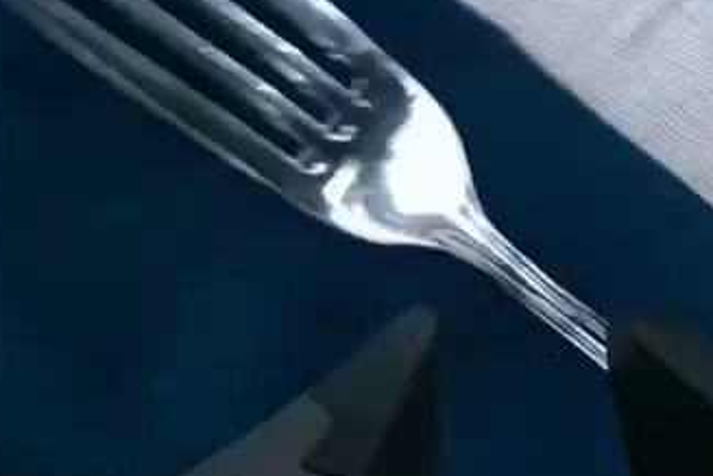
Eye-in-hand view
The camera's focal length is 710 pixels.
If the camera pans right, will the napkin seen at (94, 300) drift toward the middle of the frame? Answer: No
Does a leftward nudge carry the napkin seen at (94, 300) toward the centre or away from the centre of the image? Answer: Away from the centre
